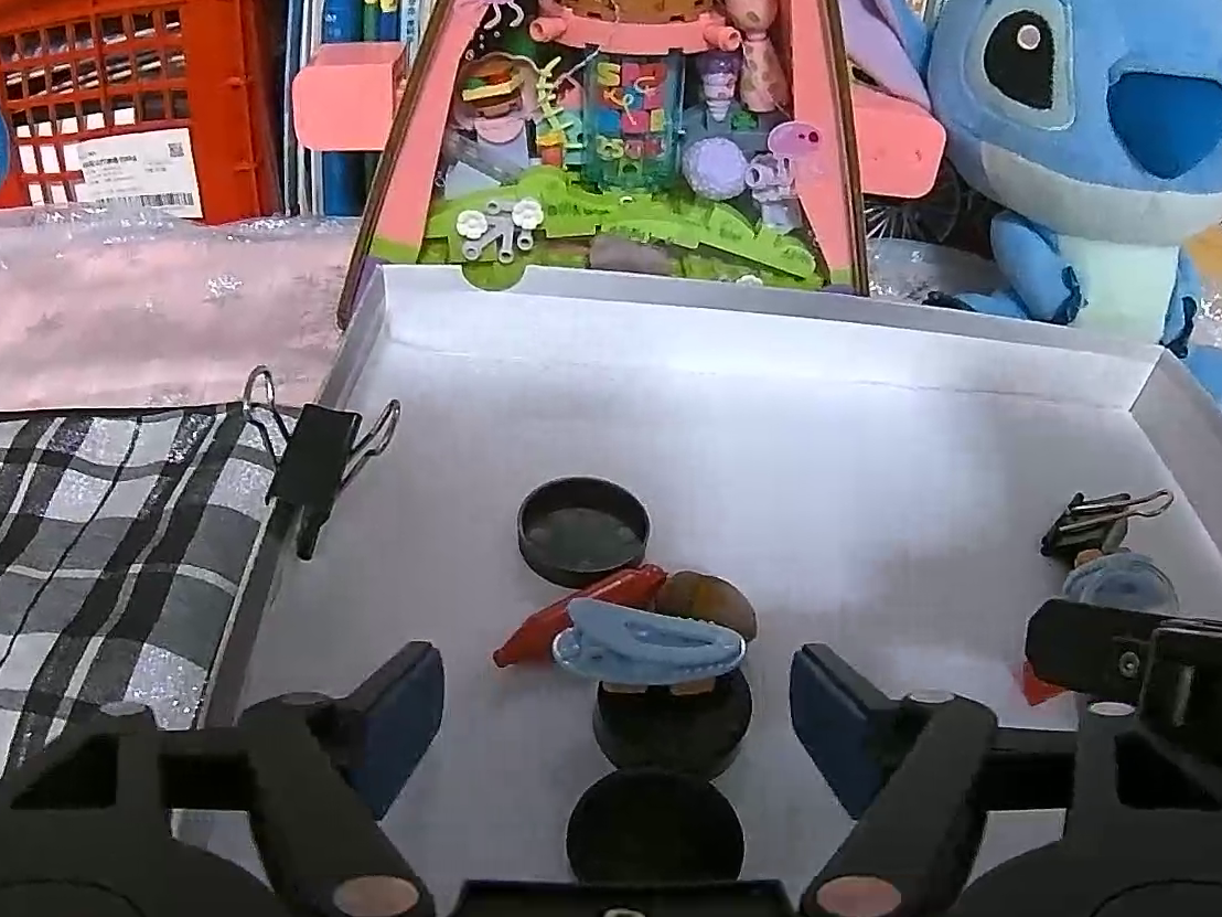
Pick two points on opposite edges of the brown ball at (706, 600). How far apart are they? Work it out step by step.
Actual size ~ 2.2 cm
Opposite edges: (663, 586), (755, 616)
Size in pixels = sqrt((755 - 663)**2 + (616 - 586)**2) = 97 px
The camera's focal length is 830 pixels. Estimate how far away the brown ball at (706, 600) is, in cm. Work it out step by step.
Depth = focal length * actual size / size in pixels = 830 * 2.2 / 97 = 18.8 cm
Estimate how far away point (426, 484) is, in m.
0.211
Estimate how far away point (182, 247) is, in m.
0.294
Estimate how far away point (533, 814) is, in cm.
15.2
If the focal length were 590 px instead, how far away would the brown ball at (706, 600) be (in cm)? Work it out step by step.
Depth = focal length * actual size / size in pixels = 590 * 2.2 / 97 = 13.4 cm
